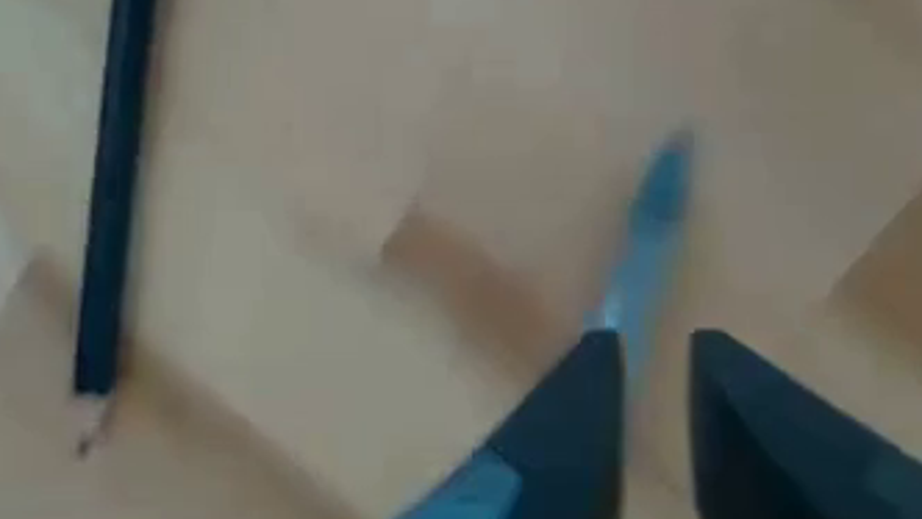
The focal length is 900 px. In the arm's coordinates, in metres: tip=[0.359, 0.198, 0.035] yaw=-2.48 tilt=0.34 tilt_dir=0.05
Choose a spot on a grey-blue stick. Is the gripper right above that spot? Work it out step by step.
Grey-blue stick: pixel (645, 217)
Going straight down, the gripper lands at: (709, 287)
Gap right in the image ≈ -0.010 m
Gap up in the image ≈ 0.012 m
Image right, in the arm's axes = (cos(yaw), sin(yaw)) = (cos(-2.48), sin(-2.48)) = (-0.789, -0.614)
Image up, in the arm's axes = (-sin(yaw), cos(yaw)) = (0.614, -0.789)
Move = gap right · image right + gap up · image up = -0.010 · (-0.789, -0.614) + 0.012 · (0.614, -0.789) = (0.015, -0.003) m
Goal = tip + move = (0.359, 0.198) + (0.015, -0.003) = (0.374, 0.195) m
Distance to move = √(0.015² + (-0.003)²) = 0.015 m
Lined up (within 0.02 m)? 0.015 < 0.02, so yes
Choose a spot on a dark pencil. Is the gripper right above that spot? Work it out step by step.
Dark pencil: pixel (131, 45)
Going straight down, the gripper lands at: (709, 287)
Gap right in the image ≈ -0.103 m
Gap up in the image ≈ 0.039 m
Image right, in the arm's axes = (cos(yaw), sin(yaw)) = (cos(-2.48), sin(-2.48)) = (-0.789, -0.614)
Image up, in the arm's axes = (-sin(yaw), cos(yaw)) = (0.614, -0.789)
Move = gap right · image right + gap up · image up = -0.103 · (-0.789, -0.614) + 0.039 · (0.614, -0.789) = (0.105, 0.032) m
Goal = tip + move = (0.359, 0.198) + (0.105, 0.032) = (0.464, 0.230) m
Distance to move = √(0.105² + 0.032²) = 0.110 m
Lined up (within 0.02 m)? 0.110 ≥ 0.02, so no
